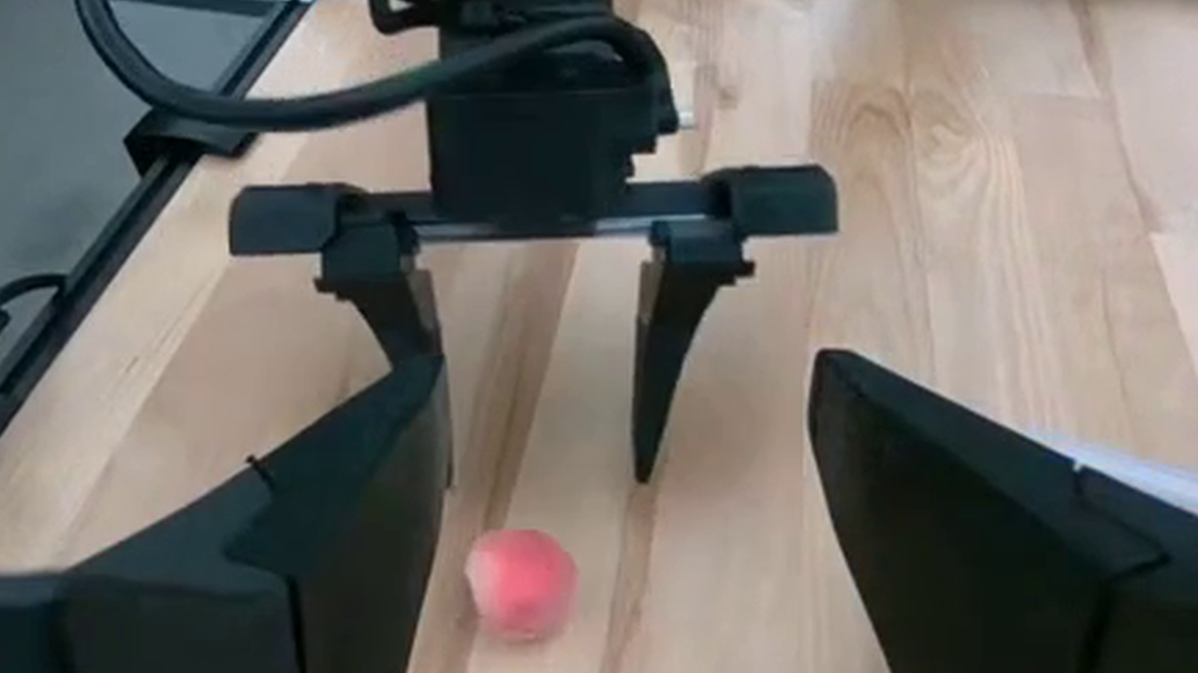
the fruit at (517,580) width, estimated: 1.3 in
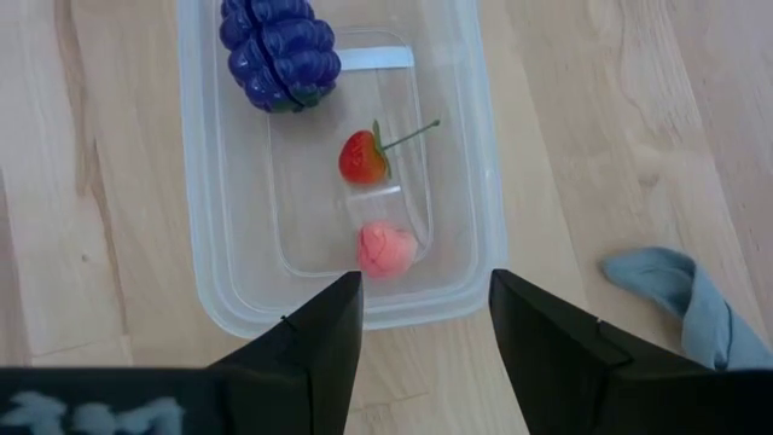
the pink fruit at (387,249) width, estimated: 1.1 in
